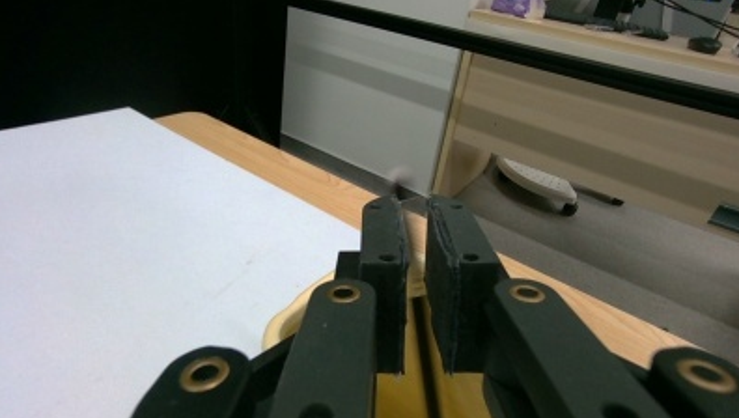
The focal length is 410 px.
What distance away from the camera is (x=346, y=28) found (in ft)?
4.934

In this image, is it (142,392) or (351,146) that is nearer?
(142,392)

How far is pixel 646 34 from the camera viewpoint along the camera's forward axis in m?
1.154

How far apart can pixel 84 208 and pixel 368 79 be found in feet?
4.248

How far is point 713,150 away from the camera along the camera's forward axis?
39.17 inches

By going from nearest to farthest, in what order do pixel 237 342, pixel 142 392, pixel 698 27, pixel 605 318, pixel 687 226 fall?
1. pixel 142 392
2. pixel 237 342
3. pixel 605 318
4. pixel 698 27
5. pixel 687 226

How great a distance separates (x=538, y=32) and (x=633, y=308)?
0.922 m

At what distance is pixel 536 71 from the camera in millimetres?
1173

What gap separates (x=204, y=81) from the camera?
1.374 m

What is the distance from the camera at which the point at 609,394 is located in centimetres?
4.5

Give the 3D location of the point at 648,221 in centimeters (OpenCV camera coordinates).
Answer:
(126.3, 5.5, 179.8)

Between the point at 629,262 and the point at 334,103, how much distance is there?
130.5cm

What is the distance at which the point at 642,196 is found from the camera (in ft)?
3.760

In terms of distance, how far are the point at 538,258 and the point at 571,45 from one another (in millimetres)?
745

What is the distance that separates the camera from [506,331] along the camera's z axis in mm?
62

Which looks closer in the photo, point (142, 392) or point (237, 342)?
point (142, 392)

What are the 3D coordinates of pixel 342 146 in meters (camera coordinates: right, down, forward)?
(-0.114, -0.267, 1.736)

